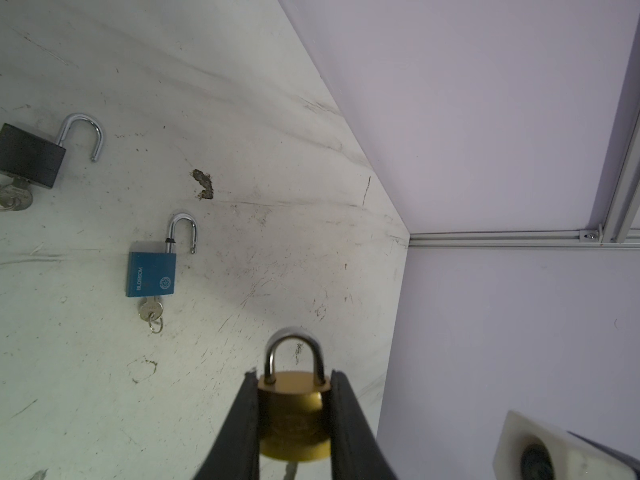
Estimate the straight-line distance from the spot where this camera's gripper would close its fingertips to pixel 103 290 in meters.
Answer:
0.195

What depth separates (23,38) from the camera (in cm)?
16.4

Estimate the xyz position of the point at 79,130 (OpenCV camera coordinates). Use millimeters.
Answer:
(-182, -78, 188)

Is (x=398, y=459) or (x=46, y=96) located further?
(x=398, y=459)

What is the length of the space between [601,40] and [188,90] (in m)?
0.478

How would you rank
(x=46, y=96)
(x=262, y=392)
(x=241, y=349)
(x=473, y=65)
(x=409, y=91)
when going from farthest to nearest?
(x=409, y=91) → (x=473, y=65) → (x=241, y=349) → (x=46, y=96) → (x=262, y=392)

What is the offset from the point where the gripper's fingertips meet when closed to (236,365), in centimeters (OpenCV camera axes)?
(-8.8, 8.4, 21.0)

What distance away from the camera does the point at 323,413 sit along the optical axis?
7.6 cm

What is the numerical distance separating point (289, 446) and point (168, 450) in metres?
0.257

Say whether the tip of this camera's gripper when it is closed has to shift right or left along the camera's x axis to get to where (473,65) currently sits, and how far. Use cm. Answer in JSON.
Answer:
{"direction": "right", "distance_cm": 22.5}

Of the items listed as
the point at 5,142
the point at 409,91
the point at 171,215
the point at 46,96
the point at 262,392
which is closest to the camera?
the point at 262,392

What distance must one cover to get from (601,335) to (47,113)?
858mm

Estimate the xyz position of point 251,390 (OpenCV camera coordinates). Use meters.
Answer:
(-0.021, 0.043, 0.082)

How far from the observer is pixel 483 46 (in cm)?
37.9

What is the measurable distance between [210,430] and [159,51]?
0.354 meters

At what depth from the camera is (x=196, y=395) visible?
0.264 metres

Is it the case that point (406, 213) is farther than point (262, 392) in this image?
Yes

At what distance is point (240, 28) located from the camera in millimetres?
311

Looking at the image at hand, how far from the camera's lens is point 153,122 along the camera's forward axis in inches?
9.11

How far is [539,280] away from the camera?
2.127 ft

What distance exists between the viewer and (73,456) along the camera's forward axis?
0.185 m

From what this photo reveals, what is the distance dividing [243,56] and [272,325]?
31.4cm

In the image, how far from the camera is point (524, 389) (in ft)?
1.907

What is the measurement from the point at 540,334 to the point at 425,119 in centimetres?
48.2

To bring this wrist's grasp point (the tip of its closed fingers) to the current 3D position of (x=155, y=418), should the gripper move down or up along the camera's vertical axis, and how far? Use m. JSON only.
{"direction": "down", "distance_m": 0.100}

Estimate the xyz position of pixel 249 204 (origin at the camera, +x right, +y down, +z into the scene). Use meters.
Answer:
(-0.087, -0.040, 0.320)

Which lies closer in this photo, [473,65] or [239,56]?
[239,56]
